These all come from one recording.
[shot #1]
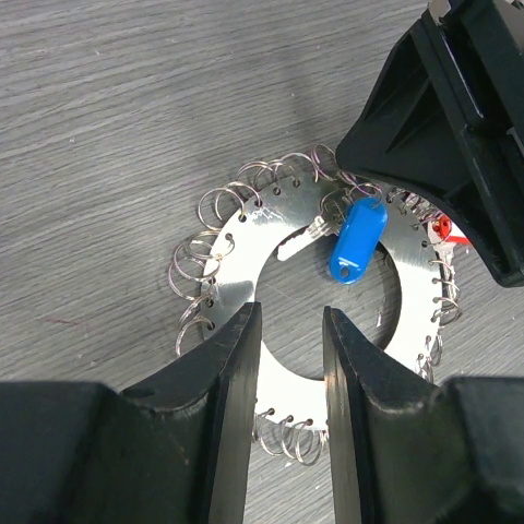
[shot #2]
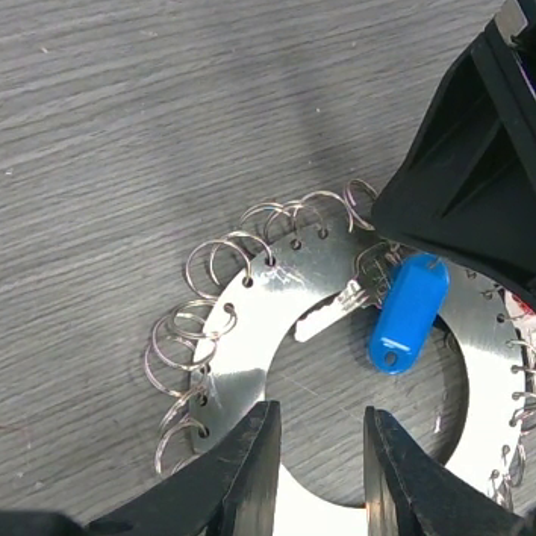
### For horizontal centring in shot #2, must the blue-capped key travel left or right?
left

